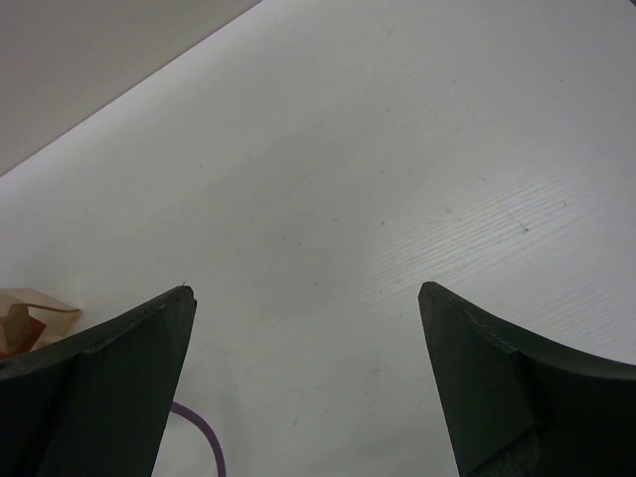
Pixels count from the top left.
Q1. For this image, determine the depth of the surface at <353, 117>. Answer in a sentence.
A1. From the lens, the surface at <353, 117> is about 40.8 cm away.

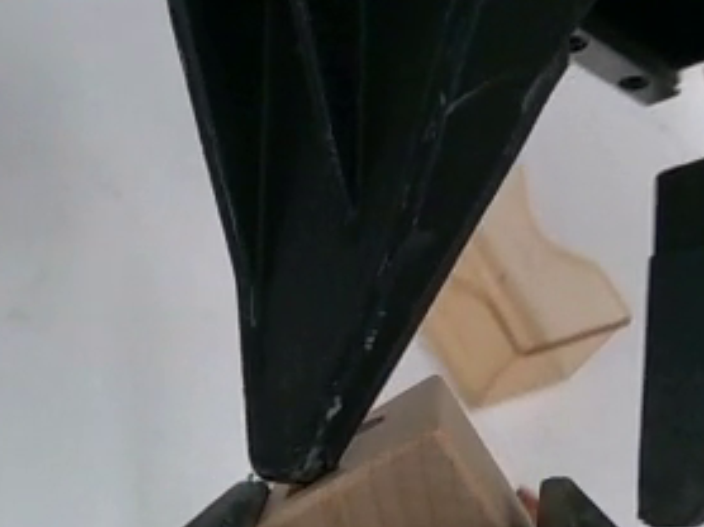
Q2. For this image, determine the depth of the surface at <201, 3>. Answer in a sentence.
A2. From the lens, the surface at <201, 3> is about 15.1 cm away.

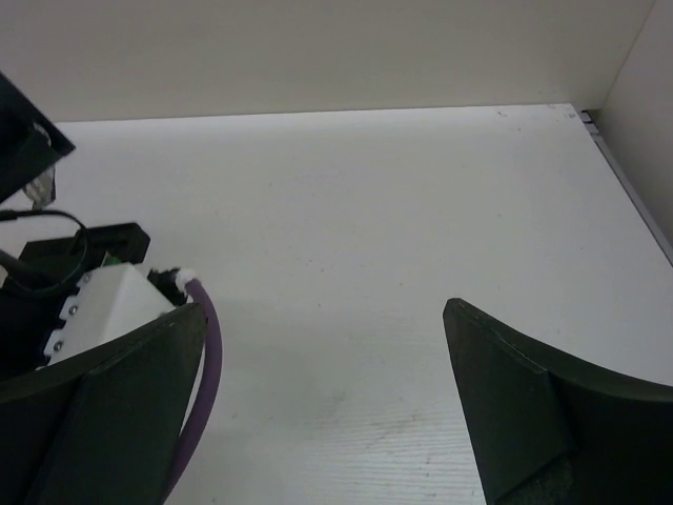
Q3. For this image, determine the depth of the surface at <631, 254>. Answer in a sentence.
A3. From the lens, the surface at <631, 254> is about 44.4 cm away.

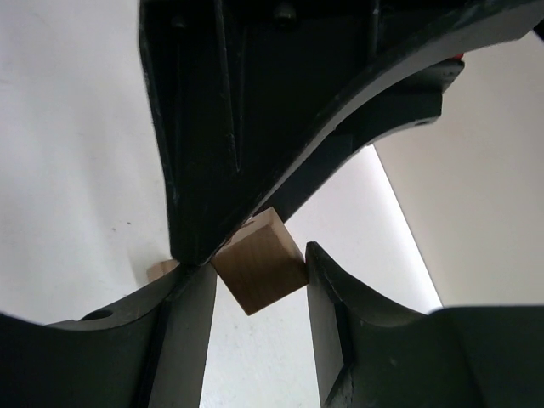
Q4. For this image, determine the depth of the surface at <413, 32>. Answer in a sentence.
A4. From the lens, the surface at <413, 32> is about 8.2 cm away.

